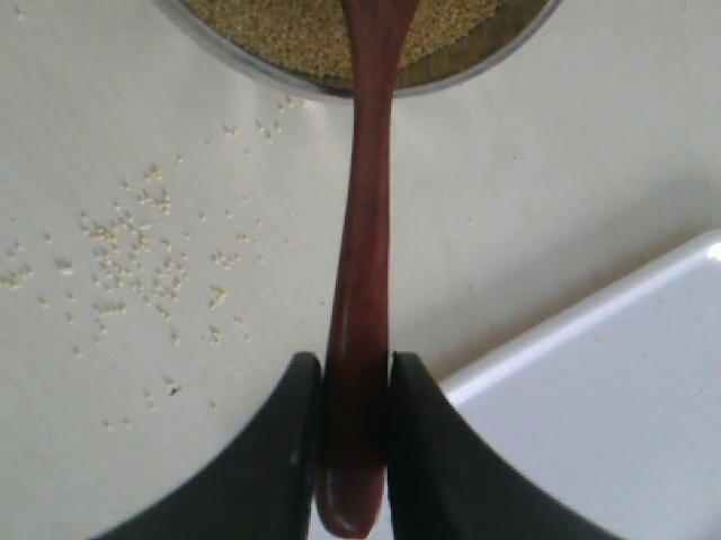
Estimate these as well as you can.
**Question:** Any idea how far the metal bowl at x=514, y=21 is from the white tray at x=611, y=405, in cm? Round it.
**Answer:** 20 centimeters

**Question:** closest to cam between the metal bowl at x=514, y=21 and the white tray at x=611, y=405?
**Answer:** The metal bowl

